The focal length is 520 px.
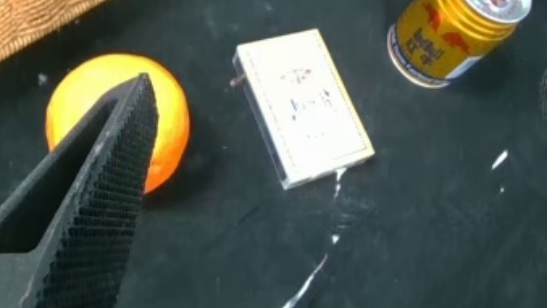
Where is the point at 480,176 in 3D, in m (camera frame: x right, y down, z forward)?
(0.151, 0.016, 0.375)

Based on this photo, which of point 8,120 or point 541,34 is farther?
point 541,34

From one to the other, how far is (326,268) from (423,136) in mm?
123

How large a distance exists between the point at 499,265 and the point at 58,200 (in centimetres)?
33.2

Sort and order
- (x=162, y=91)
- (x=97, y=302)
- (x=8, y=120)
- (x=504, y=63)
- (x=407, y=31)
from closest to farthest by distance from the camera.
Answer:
(x=97, y=302), (x=162, y=91), (x=8, y=120), (x=407, y=31), (x=504, y=63)

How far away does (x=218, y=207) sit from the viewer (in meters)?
0.32

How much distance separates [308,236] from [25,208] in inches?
9.93

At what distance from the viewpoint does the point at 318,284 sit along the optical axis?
0.32 meters

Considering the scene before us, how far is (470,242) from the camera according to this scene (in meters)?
0.35

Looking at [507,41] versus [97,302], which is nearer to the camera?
[97,302]

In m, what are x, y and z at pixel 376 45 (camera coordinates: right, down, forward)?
(0.080, -0.083, 0.389)

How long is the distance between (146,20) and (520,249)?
0.30 meters

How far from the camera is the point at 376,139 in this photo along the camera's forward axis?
1.189 feet

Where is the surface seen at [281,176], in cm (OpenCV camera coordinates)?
(0.6, 1.3, 32.9)

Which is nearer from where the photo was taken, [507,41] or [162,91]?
[162,91]

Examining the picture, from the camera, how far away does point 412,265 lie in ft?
1.11

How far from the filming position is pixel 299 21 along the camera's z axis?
0.38m

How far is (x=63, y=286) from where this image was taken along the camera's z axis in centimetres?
8.1

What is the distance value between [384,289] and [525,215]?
12.9cm

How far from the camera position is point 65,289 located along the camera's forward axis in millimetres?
82

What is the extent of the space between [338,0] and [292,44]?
0.236 ft

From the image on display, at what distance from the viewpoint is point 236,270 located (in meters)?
0.31

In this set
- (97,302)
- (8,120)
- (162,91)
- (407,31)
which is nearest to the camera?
(97,302)
